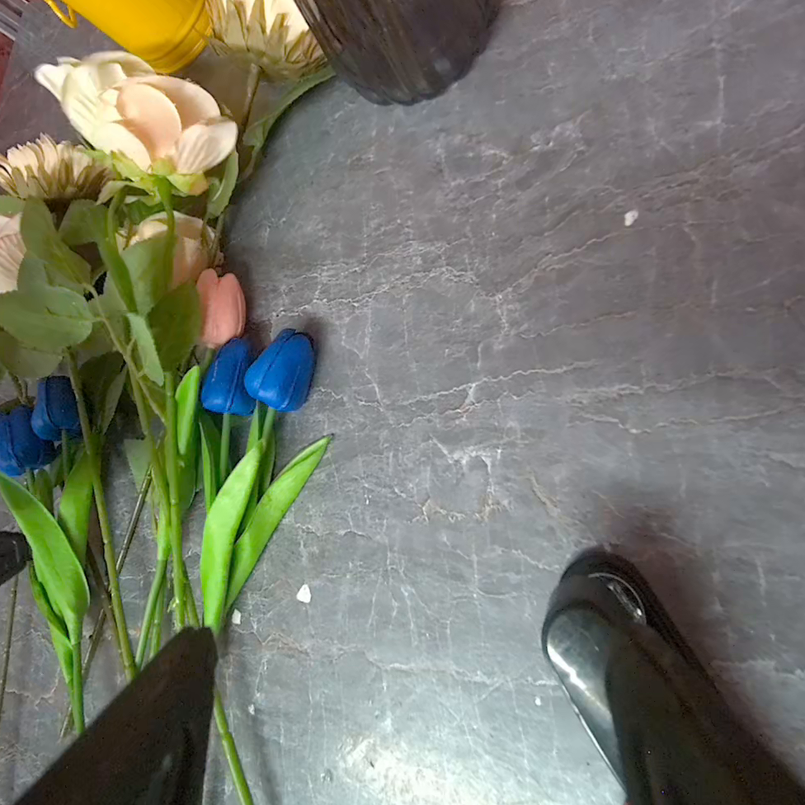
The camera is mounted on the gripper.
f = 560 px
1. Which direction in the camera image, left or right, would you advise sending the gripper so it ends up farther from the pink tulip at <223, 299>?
Right.
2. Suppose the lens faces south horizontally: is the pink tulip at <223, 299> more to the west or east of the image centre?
East.
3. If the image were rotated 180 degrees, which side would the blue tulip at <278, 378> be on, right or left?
Right.
